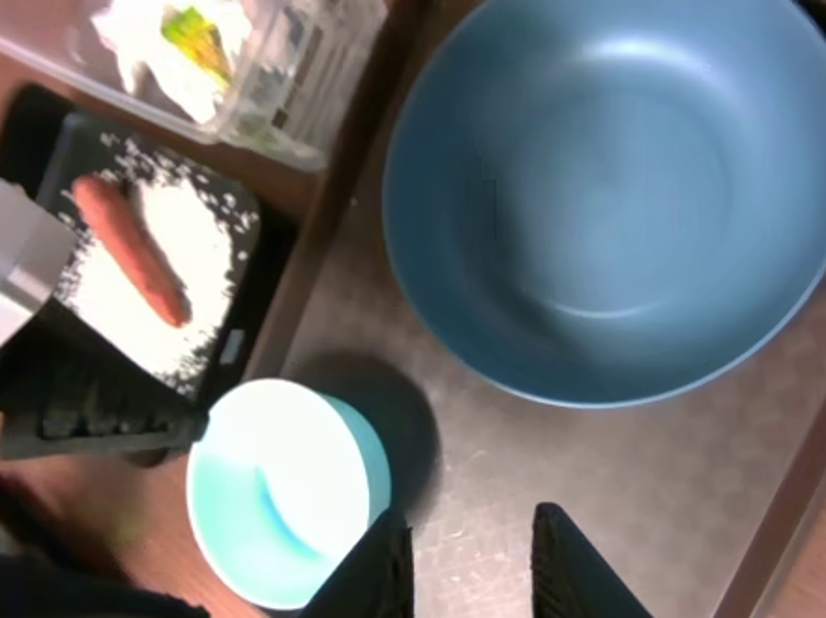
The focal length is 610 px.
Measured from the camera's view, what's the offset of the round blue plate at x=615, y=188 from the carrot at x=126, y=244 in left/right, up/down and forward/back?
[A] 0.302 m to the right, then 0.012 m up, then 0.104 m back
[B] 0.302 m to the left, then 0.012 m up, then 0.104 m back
A
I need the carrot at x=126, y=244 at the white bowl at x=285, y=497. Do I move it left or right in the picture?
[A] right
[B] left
A
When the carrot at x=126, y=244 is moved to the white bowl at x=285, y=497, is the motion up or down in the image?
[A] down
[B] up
A
